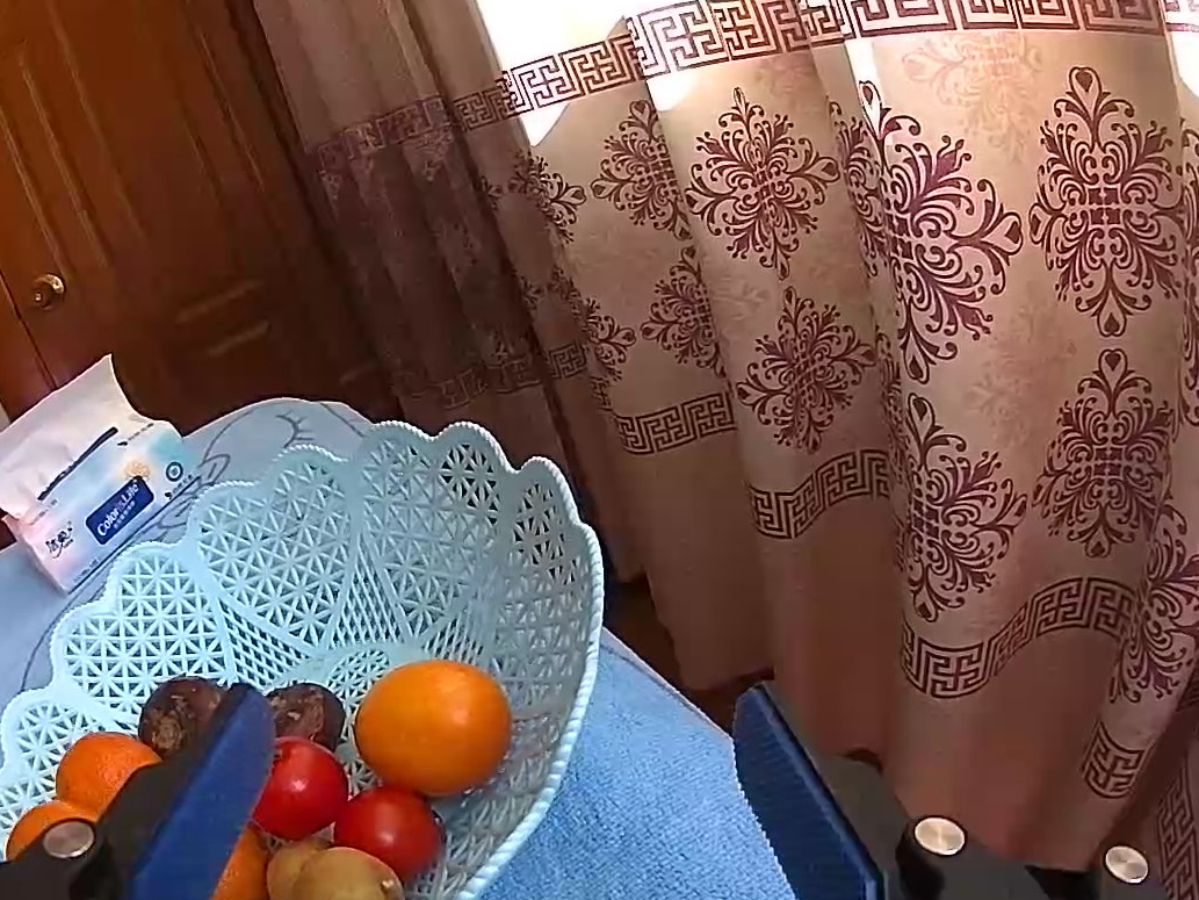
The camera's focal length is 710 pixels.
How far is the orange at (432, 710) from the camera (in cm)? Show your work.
Actual span ≈ 3.6 cm
Edges: (432, 661), (432, 796)
Span in the image = 796 − 661 = 135 px
Distance = focal length × actual span ÷ span in the image = 710 × 3.6 ÷ 135 = 18.9 cm
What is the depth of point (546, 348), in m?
1.03
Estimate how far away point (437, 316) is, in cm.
102.6
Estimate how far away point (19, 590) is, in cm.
41.0
